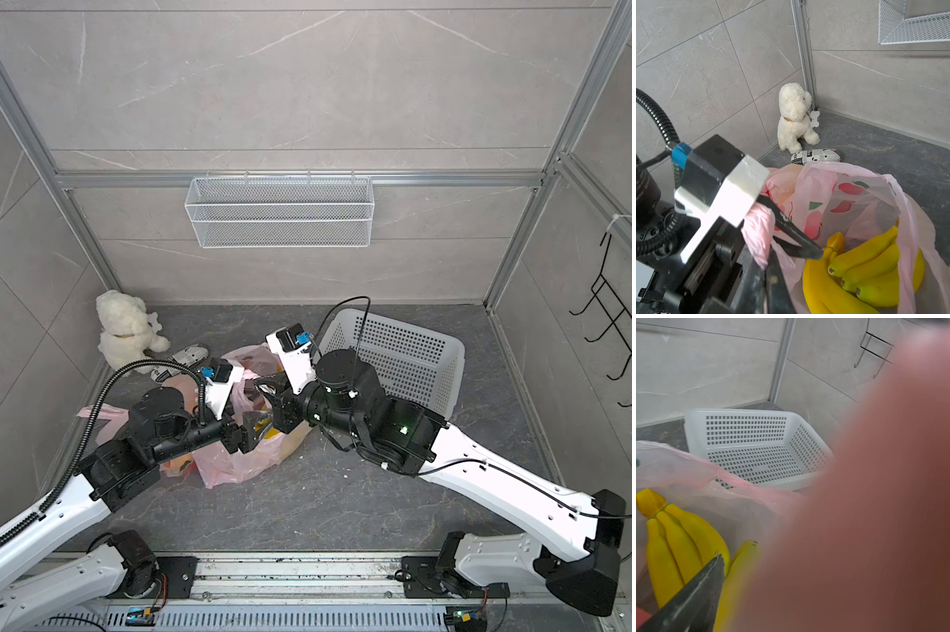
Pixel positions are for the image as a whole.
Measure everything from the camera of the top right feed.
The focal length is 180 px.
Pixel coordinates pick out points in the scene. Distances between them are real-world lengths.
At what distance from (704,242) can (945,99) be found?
63.1cm

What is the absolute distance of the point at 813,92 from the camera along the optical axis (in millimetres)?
831

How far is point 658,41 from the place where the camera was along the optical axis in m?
0.419

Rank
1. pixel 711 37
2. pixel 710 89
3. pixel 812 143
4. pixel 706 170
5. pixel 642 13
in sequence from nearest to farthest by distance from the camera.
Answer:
1. pixel 706 170
2. pixel 642 13
3. pixel 711 37
4. pixel 710 89
5. pixel 812 143

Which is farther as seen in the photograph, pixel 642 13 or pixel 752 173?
pixel 642 13

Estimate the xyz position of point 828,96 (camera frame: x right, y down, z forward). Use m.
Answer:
(0.147, -0.245, 0.795)

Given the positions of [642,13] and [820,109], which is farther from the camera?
[820,109]

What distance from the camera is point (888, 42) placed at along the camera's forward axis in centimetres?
42.2

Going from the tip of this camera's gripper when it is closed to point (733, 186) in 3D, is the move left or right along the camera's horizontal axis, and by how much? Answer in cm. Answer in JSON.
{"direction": "left", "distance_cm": 2.0}

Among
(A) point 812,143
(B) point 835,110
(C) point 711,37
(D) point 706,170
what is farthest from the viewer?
(B) point 835,110

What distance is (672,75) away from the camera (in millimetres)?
467

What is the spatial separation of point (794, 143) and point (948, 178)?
1.361 ft

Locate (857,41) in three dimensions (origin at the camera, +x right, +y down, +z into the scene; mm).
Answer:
(195, -340, 587)

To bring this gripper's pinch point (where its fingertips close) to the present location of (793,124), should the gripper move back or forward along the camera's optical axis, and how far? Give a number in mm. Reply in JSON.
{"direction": "forward", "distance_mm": 518}

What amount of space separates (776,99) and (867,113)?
0.355 meters

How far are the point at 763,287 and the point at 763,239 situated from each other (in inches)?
0.92

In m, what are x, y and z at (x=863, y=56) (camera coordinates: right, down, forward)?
(0.219, -0.300, 0.601)

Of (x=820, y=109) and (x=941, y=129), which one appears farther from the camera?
(x=820, y=109)

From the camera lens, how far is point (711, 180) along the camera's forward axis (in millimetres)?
93

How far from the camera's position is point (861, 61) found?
2.011 feet

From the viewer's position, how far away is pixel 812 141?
670 millimetres

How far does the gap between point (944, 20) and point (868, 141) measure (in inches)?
12.39

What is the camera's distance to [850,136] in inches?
26.37

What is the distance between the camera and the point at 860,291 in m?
0.236

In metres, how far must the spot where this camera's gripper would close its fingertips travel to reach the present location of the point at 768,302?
0.034

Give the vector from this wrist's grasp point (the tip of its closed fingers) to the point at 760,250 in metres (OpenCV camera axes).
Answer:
(-0.003, -0.007, -0.008)

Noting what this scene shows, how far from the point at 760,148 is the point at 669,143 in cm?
67.2
